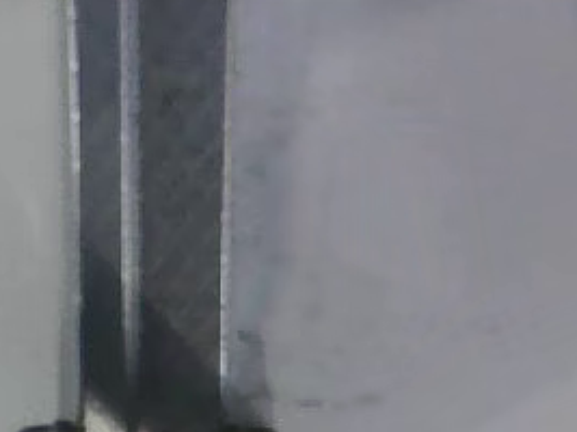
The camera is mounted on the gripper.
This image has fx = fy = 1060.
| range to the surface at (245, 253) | 12 cm. |
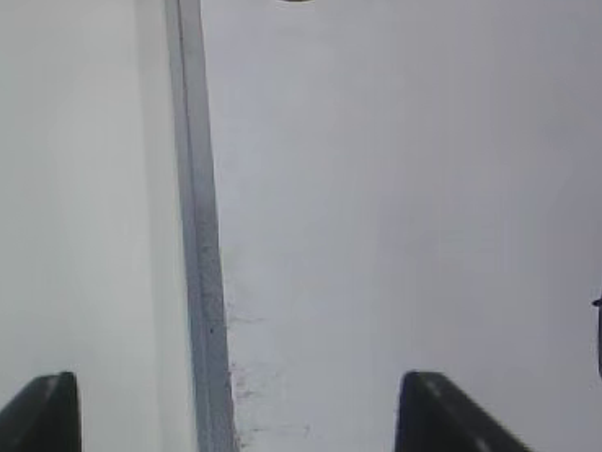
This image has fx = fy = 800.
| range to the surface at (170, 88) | 39 cm. |
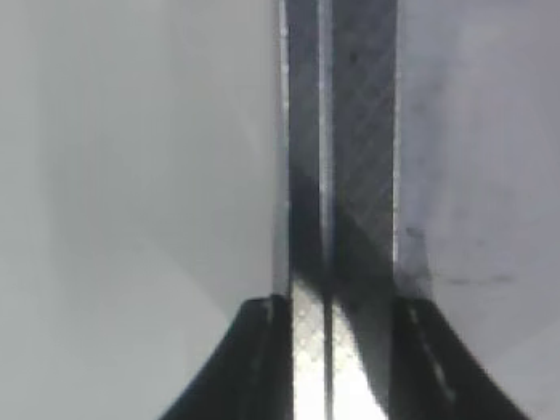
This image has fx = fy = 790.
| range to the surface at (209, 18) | 11 cm. |
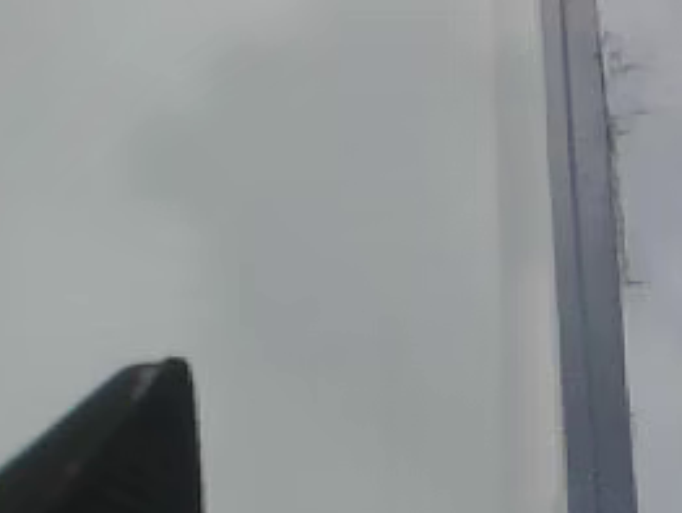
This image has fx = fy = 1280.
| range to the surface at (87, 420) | 11 cm. |
